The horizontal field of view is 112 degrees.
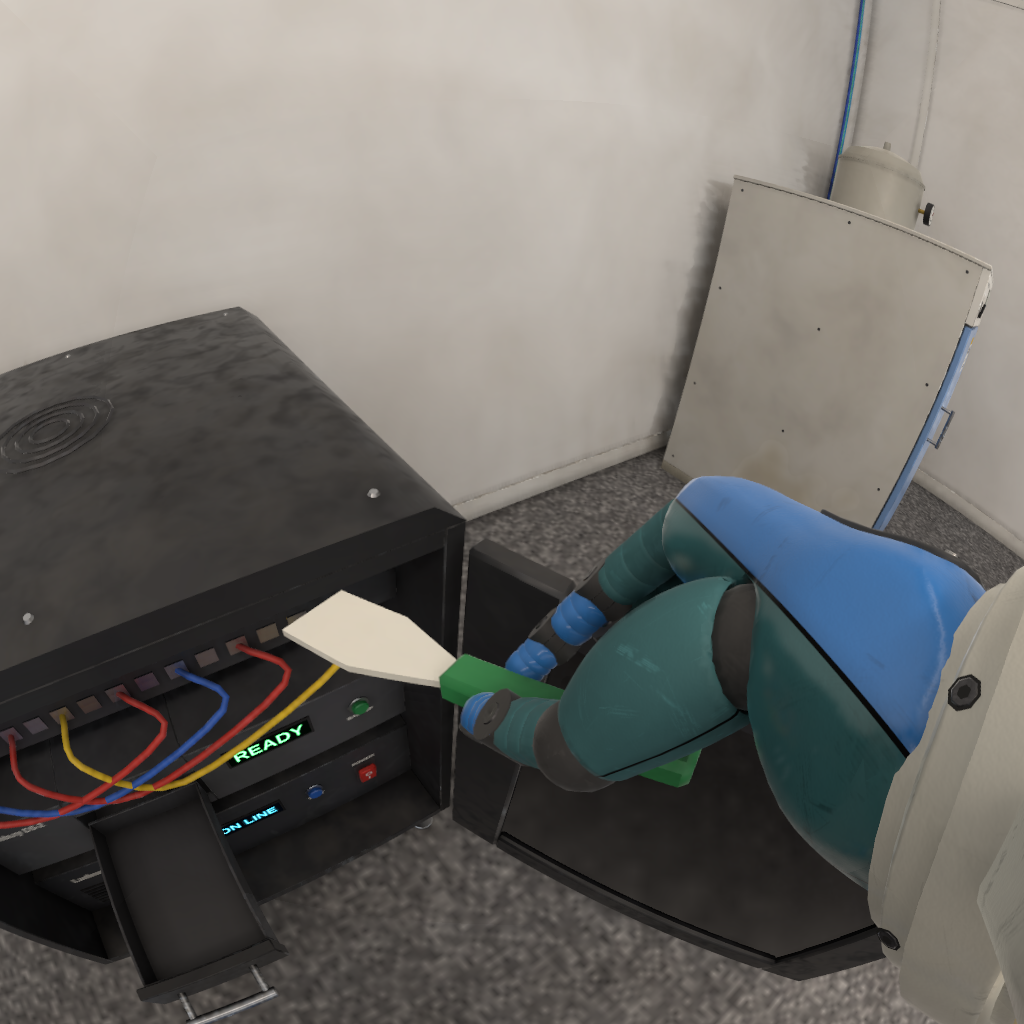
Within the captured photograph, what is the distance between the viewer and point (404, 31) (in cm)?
54.1

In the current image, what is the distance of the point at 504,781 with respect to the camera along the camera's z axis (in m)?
0.457

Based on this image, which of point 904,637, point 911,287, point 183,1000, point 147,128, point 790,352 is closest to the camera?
point 904,637

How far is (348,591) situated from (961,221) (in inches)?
93.01

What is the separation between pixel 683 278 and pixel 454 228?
750 millimetres

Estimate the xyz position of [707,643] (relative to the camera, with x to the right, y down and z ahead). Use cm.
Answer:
(3.1, 2.1, 7.8)

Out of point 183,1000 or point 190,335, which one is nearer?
point 183,1000

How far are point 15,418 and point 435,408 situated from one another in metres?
0.759

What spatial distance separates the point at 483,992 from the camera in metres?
0.477

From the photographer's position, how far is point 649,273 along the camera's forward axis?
1.189 metres

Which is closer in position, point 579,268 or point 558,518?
point 579,268

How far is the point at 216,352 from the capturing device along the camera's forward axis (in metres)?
0.476

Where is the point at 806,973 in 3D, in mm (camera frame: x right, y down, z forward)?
(361, 565, 392)

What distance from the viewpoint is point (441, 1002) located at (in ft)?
1.505

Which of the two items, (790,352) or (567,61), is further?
(790,352)

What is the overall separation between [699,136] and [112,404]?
1339 millimetres

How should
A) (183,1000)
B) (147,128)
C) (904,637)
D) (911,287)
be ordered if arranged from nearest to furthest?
(904,637) → (183,1000) → (147,128) → (911,287)

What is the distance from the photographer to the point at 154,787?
30.3 cm

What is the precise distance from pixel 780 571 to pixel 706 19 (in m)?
1.447

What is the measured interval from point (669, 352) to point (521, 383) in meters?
0.559

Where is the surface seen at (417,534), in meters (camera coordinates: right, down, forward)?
(-0.056, 0.013, 0.310)

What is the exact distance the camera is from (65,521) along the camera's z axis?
0.822 feet

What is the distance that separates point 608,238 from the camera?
104.2 centimetres
